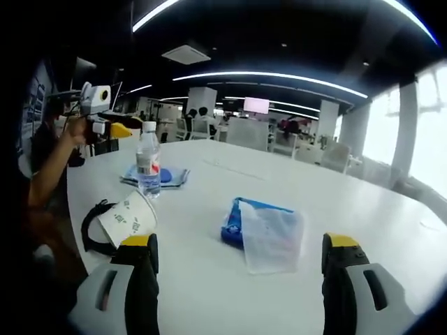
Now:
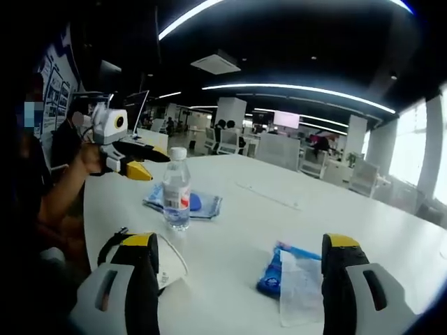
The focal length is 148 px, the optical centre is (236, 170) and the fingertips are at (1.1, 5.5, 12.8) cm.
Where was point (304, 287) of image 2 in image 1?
[266, 235]
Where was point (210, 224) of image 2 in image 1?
[179, 191]
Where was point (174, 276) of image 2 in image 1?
[145, 225]
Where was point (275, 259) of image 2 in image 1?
[235, 209]
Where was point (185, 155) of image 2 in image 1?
[155, 127]
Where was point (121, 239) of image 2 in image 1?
[101, 211]
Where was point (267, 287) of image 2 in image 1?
[229, 234]
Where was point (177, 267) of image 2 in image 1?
[148, 217]
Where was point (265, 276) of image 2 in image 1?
[227, 225]
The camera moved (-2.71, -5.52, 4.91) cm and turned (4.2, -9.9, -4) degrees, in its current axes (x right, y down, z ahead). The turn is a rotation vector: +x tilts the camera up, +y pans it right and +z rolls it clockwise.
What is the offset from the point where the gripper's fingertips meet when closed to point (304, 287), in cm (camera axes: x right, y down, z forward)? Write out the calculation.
In image 1: (266, 235)
Lens distortion: too large to triangulate
Estimated depth: about 16.5 cm
Right of the camera: about 11.1 cm
Down from the camera: about 19.3 cm
Offset = (right, down, depth) - fingertips = (11.1, 19.3, 16.5) - (1.1, 5.5, 12.8) = (10.0, 13.8, 3.7) cm
Between the fingers? no
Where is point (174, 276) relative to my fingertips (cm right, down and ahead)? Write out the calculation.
In image 1: (145, 225)
Lens distortion: too large to triangulate
Estimated depth: about 14.3 cm
Right of the camera: about -8.1 cm
Down from the camera: about 13.9 cm
Offset = (right, down, depth) - fingertips = (-8.1, 13.9, 14.3) - (1.1, 5.5, 12.8) = (-9.2, 8.4, 1.5) cm
Between the fingers? no
